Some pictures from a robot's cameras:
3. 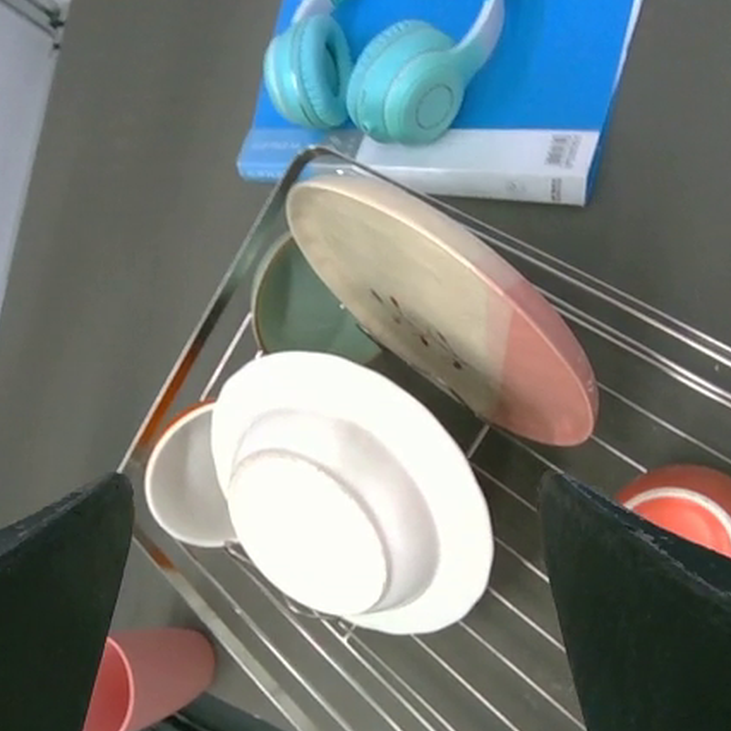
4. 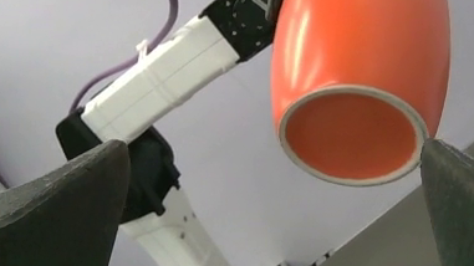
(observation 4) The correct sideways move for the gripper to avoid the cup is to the left.
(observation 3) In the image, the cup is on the left.
